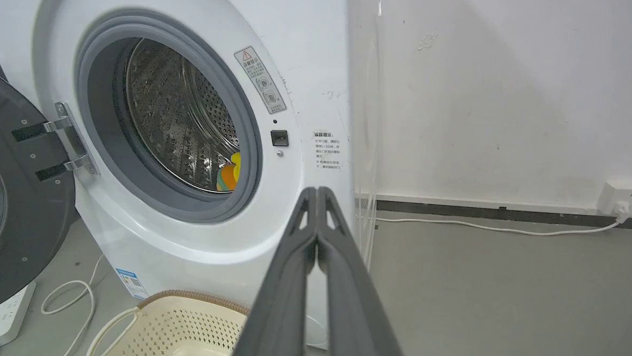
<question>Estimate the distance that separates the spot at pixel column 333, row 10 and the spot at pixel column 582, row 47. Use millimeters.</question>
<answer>It's about 716 millimeters.</answer>
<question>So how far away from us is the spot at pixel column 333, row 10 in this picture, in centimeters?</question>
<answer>Its depth is about 24.0 centimeters.</answer>
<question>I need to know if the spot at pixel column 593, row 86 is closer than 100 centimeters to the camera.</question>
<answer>Yes.</answer>
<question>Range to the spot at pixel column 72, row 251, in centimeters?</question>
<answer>Approximately 93.1 centimeters.</answer>
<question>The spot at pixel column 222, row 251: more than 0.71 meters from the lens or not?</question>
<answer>No.</answer>
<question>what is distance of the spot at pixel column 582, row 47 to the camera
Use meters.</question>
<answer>0.590 meters or so.</answer>
